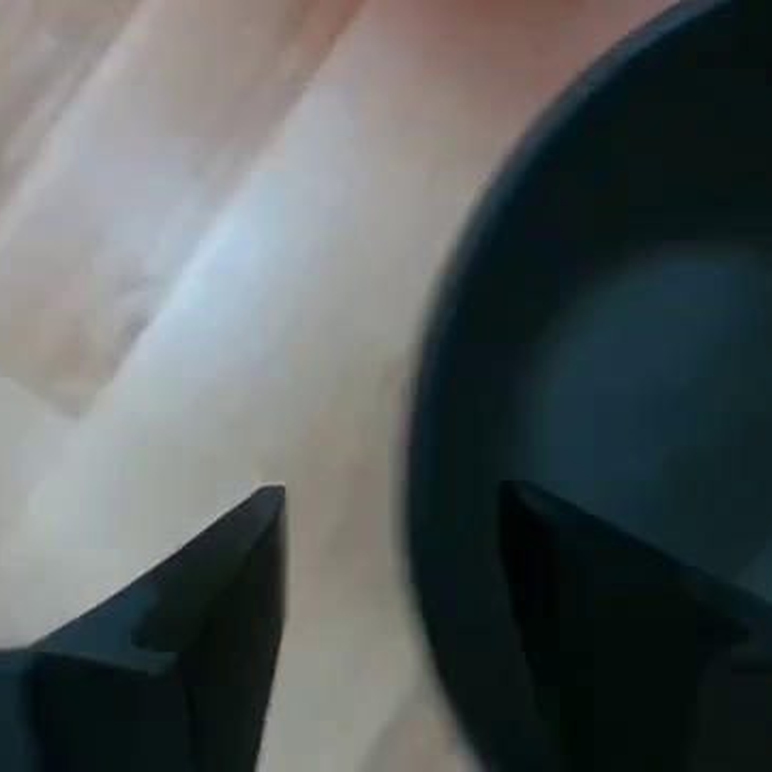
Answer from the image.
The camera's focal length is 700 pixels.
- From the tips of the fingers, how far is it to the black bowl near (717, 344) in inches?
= 3.5
